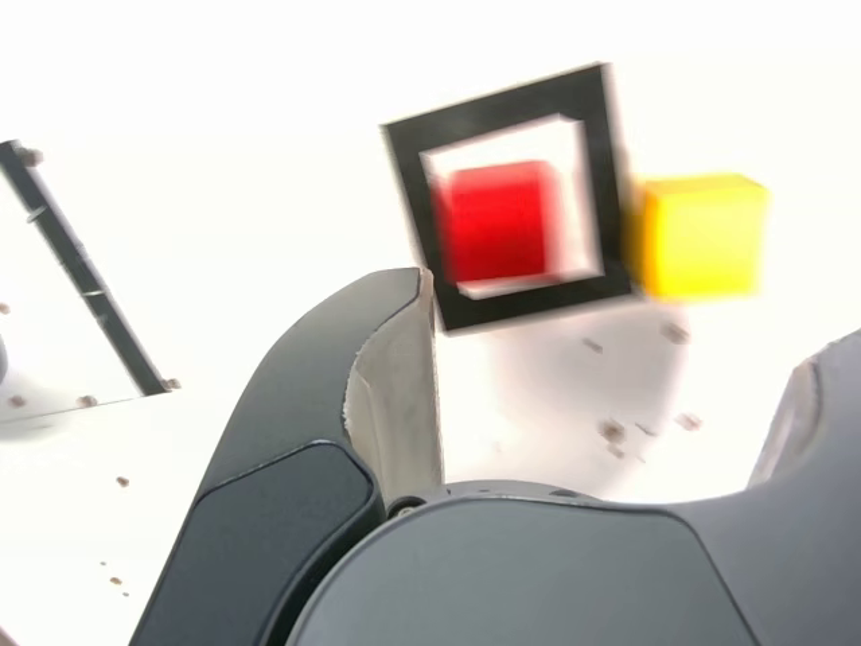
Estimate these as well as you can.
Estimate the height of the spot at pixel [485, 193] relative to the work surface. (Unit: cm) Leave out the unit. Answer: 3.9
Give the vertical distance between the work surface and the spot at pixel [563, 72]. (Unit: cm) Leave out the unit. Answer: 0.0
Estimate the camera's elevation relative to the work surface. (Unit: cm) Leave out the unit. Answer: 23.3
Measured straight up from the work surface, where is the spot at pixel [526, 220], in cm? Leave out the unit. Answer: 4.0
